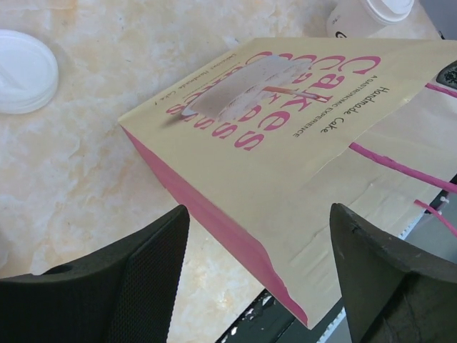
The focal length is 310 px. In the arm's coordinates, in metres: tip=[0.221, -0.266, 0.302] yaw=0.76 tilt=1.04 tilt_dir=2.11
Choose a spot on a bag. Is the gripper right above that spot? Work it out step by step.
Bag: pixel (259, 169)
Spot straight below the gripper: (247, 211)
Error right in the image ≈ 0.011 m
Error up in the image ≈ 0.025 m
Image right, in the arm's axes = (cos(yaw), sin(yaw)) = (cos(0.76), sin(0.76)) = (0.725, 0.689)
Image up, in the arm's axes = (-sin(yaw), cos(yaw)) = (-0.689, 0.725)
Move = error right * image right + error up * image up = 0.011 * (0.725, 0.689) + 0.025 * (-0.689, 0.725) = (-0.009, 0.026) m
Goal = tip + move = (0.221, -0.266) + (-0.009, 0.026) = (0.212, -0.240) m
Length of the move = sqrt((-0.009)^2 + 0.026^2) = 0.028 m
Lined up (within 0.02 m)? 0.028 >= 0.02, so no
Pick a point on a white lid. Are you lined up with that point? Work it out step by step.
White lid: pixel (5, 69)
Spot straight below the gripper: (247, 211)
Error right in the image ≈ -0.205 m
Error up in the image ≈ 0.153 m
Image right, in the arm's axes = (cos(yaw), sin(yaw)) = (cos(0.76), sin(0.76)) = (0.725, 0.689)
Image up, in the arm's axes = (-sin(yaw), cos(yaw)) = (-0.689, 0.725)
Move = error right * image right + error up * image up = -0.205 * (0.725, 0.689) + 0.153 * (-0.689, 0.725) = (-0.254, -0.030) m
Goal = tip + move = (0.221, -0.266) + (-0.254, -0.030) = (-0.033, -0.296) m
Length of the move = sqrt((-0.254)^2 + (-0.030)^2) = 0.256 m
Lined up (within 0.02 m)? 0.256 >= 0.02, so no
